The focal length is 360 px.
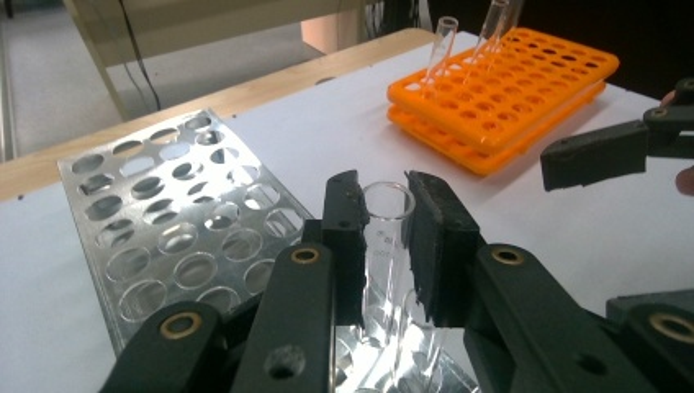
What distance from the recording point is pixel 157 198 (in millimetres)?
194

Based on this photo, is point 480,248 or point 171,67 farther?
point 171,67

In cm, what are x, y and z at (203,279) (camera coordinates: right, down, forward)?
(-6.4, 3.7, 15.8)

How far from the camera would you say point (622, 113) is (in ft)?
1.275

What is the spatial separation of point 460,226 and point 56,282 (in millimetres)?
282

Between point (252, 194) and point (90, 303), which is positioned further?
point (90, 303)

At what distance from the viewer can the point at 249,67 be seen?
6.735ft

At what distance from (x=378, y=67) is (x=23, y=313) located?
42.9 cm

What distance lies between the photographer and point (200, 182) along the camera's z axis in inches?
8.00

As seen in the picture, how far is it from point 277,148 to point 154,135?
12.7 cm

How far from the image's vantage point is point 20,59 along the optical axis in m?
2.140

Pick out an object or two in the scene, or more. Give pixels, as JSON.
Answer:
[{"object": "clear glass test tube", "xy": [382, 246]}]

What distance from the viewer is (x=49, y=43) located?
2.342 metres

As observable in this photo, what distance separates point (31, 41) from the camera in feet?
7.733

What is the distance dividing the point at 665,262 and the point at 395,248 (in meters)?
0.267

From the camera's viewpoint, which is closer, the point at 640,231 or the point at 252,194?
the point at 252,194

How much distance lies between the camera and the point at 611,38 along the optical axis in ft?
2.972

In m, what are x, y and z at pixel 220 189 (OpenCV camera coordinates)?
(-0.071, -0.004, 0.200)
